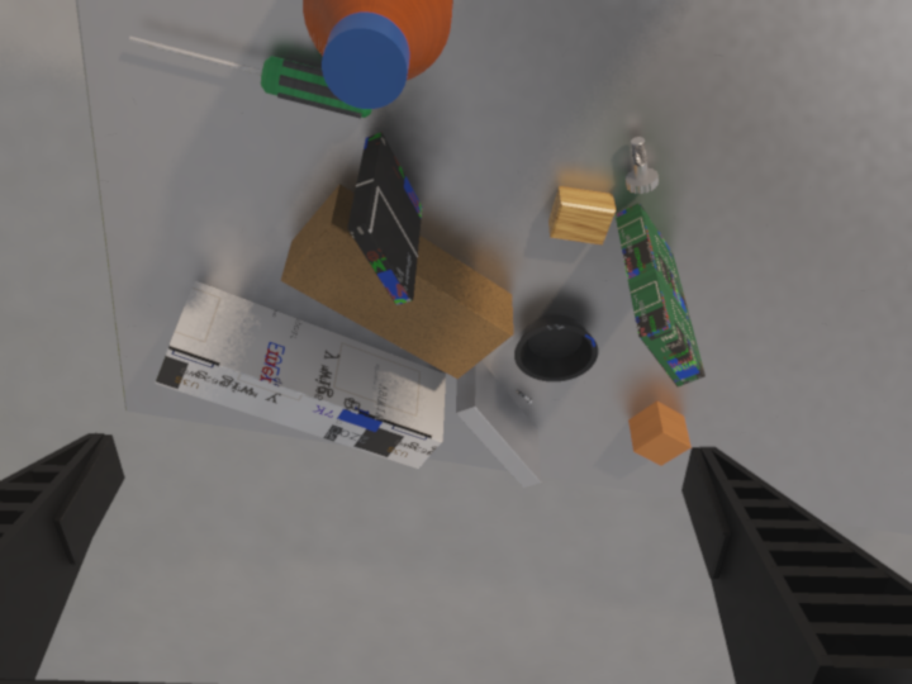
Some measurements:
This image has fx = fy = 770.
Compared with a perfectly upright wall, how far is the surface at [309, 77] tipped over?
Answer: approximately 37°
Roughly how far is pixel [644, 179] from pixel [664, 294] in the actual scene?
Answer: approximately 3.0 in
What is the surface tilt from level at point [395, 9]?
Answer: approximately 61°
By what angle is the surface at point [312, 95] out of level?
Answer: approximately 6°
